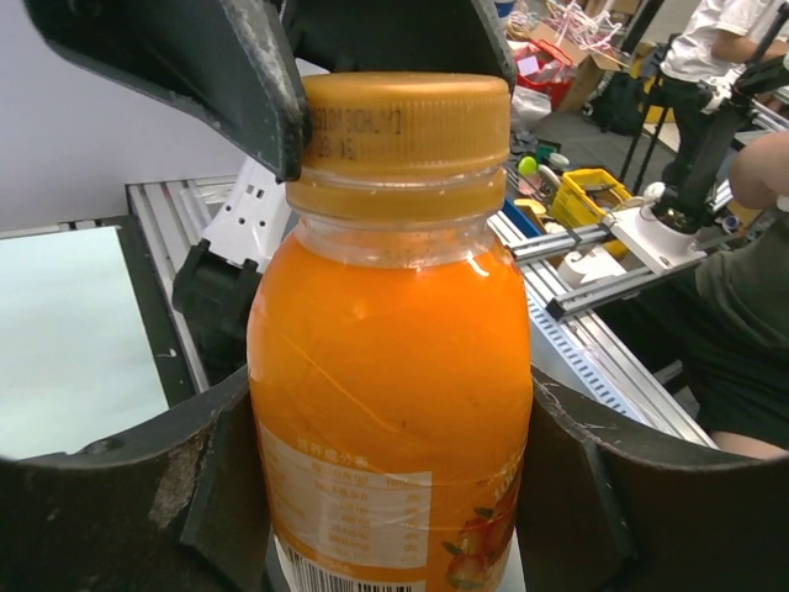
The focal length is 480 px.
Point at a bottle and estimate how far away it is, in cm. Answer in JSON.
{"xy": [388, 370], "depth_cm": 8.1}
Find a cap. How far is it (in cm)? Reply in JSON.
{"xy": [406, 130], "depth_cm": 7.3}
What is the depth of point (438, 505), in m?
0.090
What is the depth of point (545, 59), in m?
3.274
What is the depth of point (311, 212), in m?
0.085
